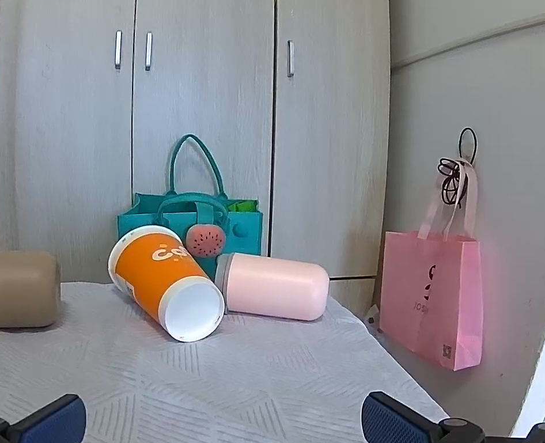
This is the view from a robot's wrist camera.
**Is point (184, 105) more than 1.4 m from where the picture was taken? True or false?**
False.

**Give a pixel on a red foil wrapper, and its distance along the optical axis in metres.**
Not in this picture.

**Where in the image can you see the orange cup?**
(168, 284)

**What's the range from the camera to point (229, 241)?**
0.870 m.

